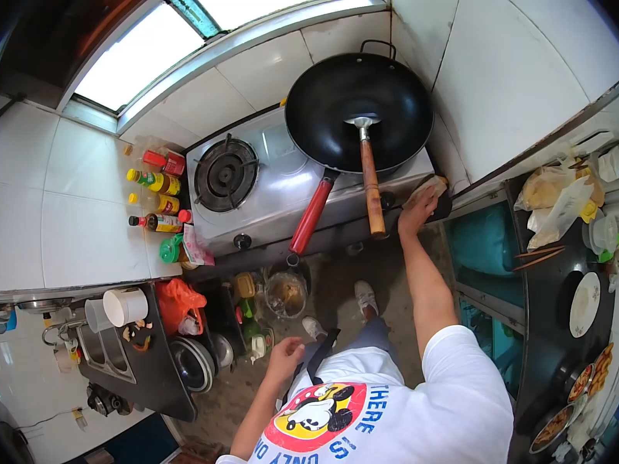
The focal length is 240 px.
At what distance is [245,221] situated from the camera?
67.7cm

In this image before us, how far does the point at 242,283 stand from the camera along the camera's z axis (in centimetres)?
124.9

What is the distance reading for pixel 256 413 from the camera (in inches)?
13.99

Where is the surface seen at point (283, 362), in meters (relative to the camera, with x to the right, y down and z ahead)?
(-0.055, 0.275, 0.443)

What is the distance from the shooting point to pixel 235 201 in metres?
0.66

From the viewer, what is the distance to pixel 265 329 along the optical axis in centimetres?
134.6

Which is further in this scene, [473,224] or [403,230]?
[473,224]

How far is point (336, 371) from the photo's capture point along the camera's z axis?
0.41 m

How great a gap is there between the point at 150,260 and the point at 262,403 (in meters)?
0.59

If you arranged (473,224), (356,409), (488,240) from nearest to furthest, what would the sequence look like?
(356,409) → (488,240) → (473,224)

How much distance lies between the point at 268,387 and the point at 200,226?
0.54m

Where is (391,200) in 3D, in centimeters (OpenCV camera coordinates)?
(21.1, -8.1, 58.0)

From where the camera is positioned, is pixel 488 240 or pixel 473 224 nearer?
pixel 488 240

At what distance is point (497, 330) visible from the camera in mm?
708

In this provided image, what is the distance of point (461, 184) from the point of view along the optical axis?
0.50 metres

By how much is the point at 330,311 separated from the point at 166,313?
0.90 metres

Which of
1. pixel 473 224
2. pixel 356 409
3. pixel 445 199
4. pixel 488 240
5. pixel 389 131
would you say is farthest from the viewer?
pixel 473 224

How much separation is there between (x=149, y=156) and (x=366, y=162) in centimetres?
68.2

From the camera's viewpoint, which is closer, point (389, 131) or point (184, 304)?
point (389, 131)

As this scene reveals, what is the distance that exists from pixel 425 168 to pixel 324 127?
27.2 centimetres

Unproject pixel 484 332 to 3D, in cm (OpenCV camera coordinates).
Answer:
(93.4, 52.9, 92.4)

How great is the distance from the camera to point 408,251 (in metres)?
0.49

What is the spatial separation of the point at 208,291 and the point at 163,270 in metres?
0.43
